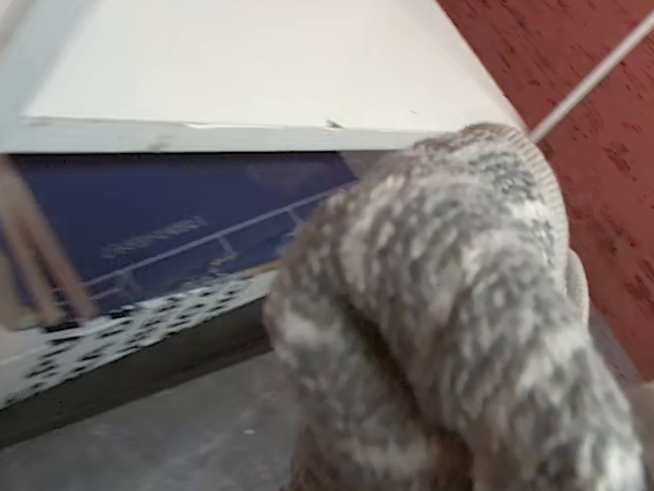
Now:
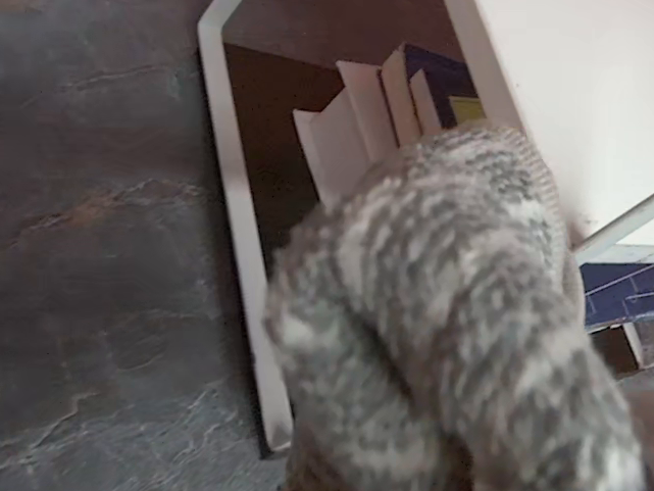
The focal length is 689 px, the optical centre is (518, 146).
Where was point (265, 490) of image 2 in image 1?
out of view
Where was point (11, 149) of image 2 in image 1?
out of view
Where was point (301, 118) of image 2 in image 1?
out of view
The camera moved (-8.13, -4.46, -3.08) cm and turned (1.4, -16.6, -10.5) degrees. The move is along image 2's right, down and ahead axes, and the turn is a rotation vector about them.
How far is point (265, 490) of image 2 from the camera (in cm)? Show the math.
Same point in image 1: out of view, so can't triangulate
Depth by eye ≈ 27.4 cm
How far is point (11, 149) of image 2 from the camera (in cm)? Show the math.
Same point in image 1: out of view, so can't triangulate
Depth by eye ≈ 27.1 cm
